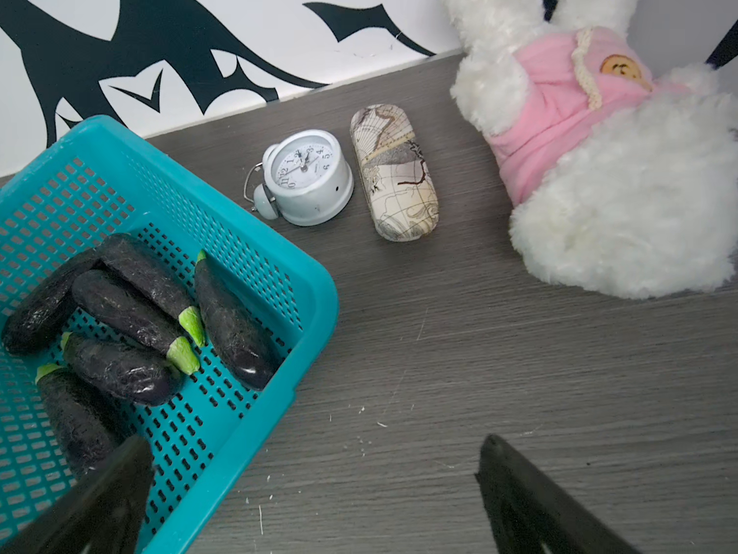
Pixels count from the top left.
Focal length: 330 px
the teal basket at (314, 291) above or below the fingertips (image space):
above
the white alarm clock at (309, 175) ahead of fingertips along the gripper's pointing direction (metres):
0.264
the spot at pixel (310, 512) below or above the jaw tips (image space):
below
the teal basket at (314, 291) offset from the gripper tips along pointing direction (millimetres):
109
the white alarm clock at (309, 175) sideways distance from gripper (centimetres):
left: 1.7
